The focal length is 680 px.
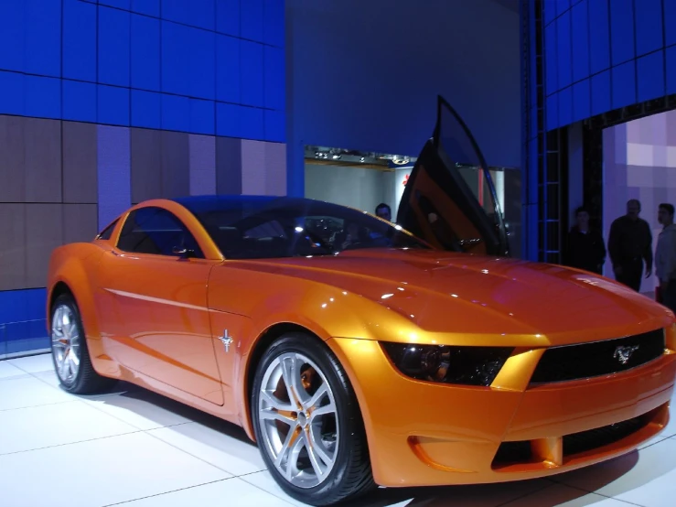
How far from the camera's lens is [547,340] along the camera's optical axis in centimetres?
227

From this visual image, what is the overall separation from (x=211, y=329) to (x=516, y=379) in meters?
1.45

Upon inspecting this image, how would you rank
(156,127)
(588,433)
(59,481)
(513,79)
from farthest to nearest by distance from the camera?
1. (513,79)
2. (156,127)
3. (59,481)
4. (588,433)

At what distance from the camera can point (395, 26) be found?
1220cm

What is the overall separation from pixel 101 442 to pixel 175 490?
90cm

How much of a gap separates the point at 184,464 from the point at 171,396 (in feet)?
1.50

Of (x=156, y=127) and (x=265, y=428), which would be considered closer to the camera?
(x=265, y=428)

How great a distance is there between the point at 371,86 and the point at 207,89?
4043mm

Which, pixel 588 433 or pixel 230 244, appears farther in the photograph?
pixel 230 244

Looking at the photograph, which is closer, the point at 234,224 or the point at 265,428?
the point at 265,428

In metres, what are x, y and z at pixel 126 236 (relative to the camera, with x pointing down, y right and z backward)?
(-0.11, -1.33, -4.26)

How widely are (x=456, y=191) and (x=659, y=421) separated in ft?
11.0

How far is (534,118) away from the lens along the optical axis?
1016 cm

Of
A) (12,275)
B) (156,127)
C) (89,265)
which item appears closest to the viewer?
(89,265)

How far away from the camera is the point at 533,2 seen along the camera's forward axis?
1028 cm

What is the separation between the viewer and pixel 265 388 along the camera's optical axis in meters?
2.77

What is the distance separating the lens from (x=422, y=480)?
2.29m

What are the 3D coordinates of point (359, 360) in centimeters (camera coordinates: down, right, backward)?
(37, 7, -233)

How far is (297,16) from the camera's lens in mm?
10594

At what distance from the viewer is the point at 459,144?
8.36m

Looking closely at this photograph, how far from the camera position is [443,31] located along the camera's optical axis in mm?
13094

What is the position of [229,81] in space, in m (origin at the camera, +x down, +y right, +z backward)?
(-2.21, -1.40, -8.72)

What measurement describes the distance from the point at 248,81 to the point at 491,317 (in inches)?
284
